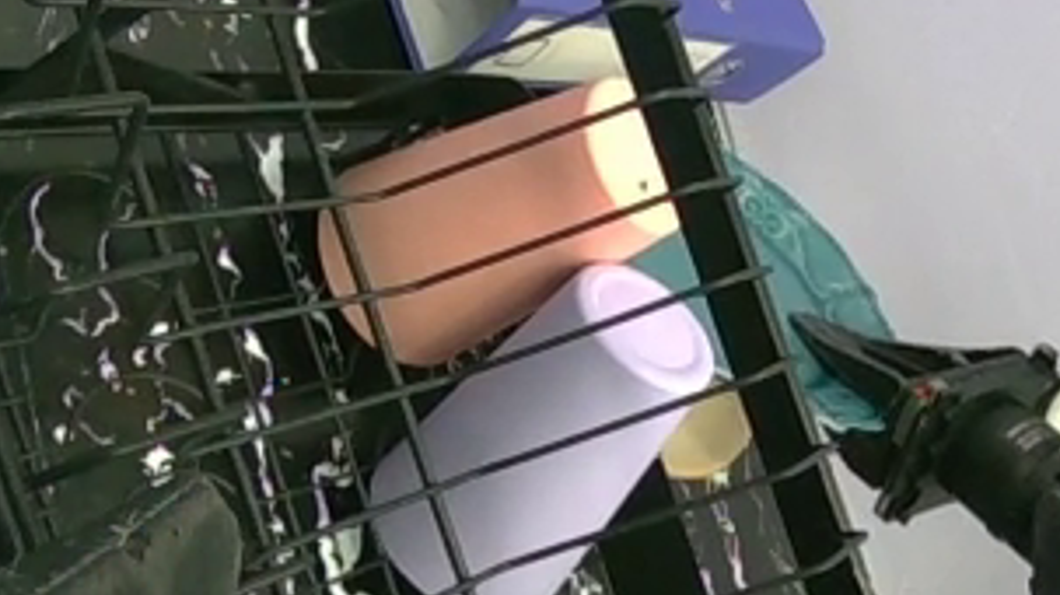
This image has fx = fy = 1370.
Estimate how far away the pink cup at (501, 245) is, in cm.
51.7
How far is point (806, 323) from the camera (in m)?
0.69
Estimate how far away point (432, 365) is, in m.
0.56
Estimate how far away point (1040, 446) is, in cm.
62.8
